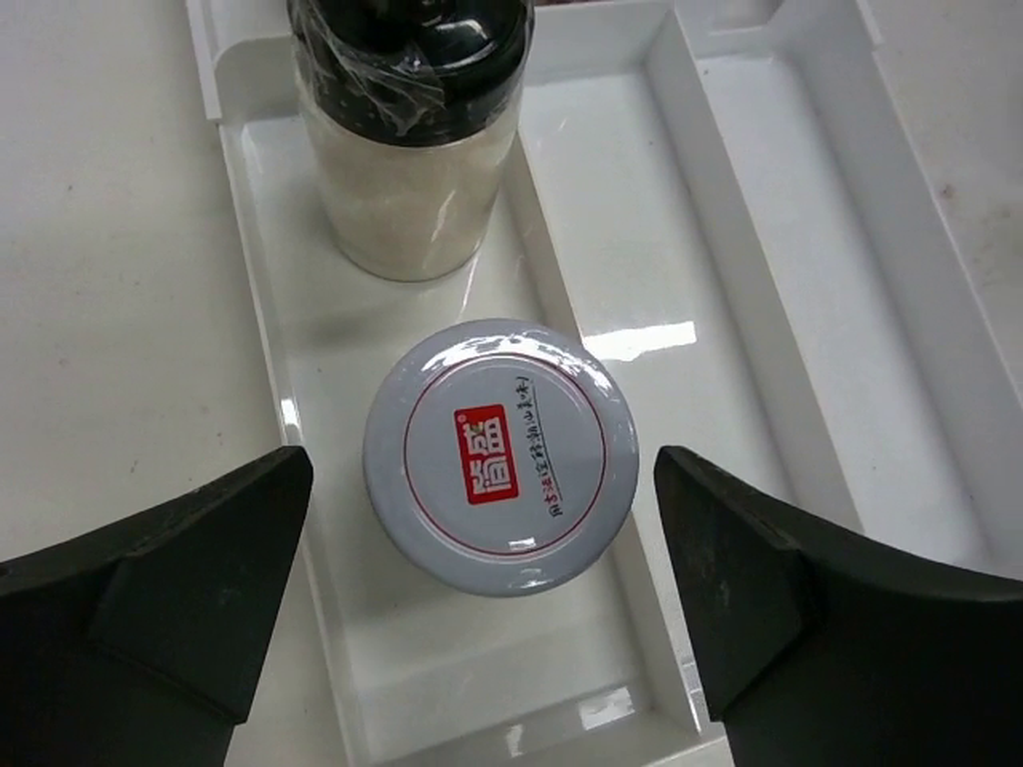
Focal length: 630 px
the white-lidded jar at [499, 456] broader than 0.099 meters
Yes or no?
No
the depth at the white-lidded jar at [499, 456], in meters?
0.135 meters
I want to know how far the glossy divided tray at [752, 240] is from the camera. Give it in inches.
9.5 inches
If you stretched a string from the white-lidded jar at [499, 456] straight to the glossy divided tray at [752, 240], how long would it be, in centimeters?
16.1 centimeters
